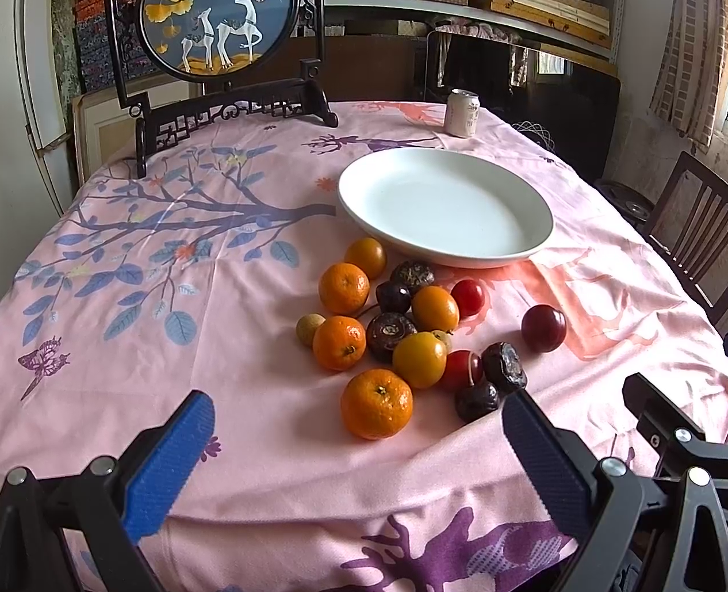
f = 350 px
> Would you say pixel (435, 204) lies more than 70 cm from where the camera is?
No
> What is the depth value of pixel (553, 199)?
45.7 cm
> Please tell me the depth of pixel (167, 91) as seen from the camera.
104.2 cm
> Please report how much more distance separates the camera from pixel (638, 126) than from pixel (581, 184).
64.7 cm
> How far is pixel (145, 27) located from pixel (581, 184)?
78.3 cm
> Pixel (102, 377) is how far from the camera?
22.3 cm
> How far off is pixel (435, 204) from pixel (638, 126)?
157.0 cm
> Report the depth value at pixel (145, 27).
37.0 cm
